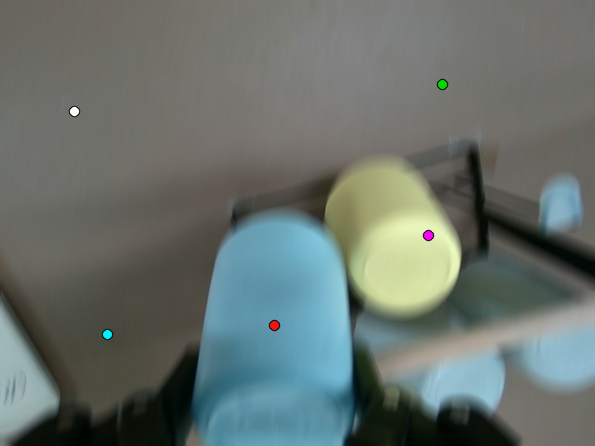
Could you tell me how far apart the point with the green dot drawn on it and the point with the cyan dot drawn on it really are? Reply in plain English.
My estimate is 39.7 centimeters.

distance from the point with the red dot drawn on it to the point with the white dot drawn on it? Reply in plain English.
Best guess: 27.9 centimeters.

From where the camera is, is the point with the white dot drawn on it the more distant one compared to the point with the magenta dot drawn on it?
Yes.

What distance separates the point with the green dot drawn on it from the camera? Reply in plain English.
That's 31.4 centimeters.

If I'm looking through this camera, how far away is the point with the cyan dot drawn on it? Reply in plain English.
About 35.9 centimeters.

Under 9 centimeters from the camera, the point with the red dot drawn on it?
No.

